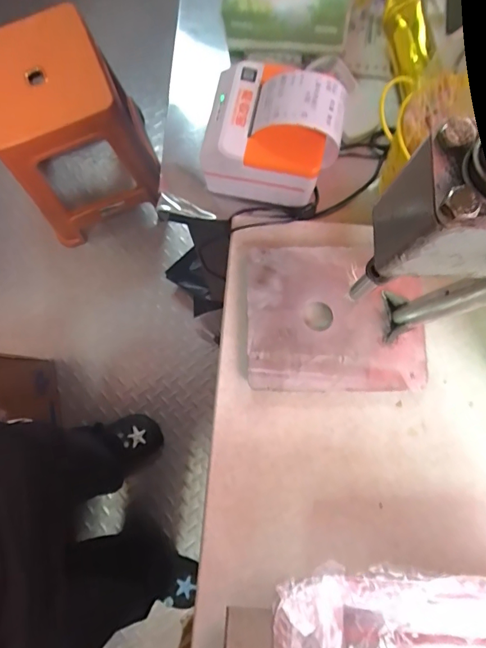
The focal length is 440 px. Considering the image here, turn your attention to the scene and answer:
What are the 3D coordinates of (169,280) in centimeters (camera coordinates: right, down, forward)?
(-20.8, -12.4, 122.0)

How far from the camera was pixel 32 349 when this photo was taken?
1266 millimetres

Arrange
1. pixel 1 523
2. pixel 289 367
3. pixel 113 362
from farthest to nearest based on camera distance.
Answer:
pixel 113 362
pixel 1 523
pixel 289 367

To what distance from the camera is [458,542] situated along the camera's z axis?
0.45 meters

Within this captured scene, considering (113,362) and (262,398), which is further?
(113,362)

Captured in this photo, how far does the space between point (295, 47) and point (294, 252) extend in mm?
254

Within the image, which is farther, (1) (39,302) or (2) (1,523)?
(1) (39,302)

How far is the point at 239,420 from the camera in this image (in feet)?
1.50

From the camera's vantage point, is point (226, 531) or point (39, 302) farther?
point (39, 302)

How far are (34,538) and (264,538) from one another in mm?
308

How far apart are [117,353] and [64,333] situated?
177mm

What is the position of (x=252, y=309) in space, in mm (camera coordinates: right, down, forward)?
(10, -15, 446)

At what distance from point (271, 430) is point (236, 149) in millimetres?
281

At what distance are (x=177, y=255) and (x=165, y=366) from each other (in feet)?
1.06

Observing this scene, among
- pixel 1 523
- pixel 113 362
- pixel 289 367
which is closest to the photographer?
pixel 289 367

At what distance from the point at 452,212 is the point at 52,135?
917 millimetres

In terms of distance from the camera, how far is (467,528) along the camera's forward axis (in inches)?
17.55

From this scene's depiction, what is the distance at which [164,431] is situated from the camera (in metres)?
1.21

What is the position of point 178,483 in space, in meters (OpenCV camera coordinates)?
(-0.177, 0.431, 1.204)

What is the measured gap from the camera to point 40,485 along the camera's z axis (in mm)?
588

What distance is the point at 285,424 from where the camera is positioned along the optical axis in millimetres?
455

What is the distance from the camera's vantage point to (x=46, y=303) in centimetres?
128.7

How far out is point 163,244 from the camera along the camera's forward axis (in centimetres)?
128.2
